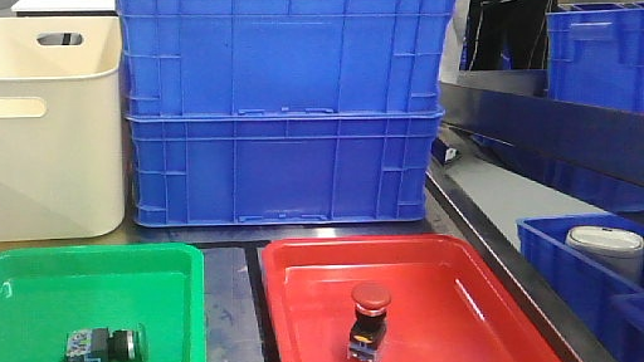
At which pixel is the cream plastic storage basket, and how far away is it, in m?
(24, 125), 0.753 m
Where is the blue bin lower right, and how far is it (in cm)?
(599, 299), 100.6 cm
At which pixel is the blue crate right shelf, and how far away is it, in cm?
(595, 58), 96.3 cm
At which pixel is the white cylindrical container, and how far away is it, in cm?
(620, 249), 114.3 cm
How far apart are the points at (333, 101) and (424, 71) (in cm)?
12.3
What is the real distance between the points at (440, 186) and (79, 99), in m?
0.550
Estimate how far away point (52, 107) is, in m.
0.742
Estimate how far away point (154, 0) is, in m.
0.730
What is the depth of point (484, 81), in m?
1.135
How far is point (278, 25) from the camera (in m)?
0.762
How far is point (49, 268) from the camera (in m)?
0.762
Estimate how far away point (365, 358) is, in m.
0.622
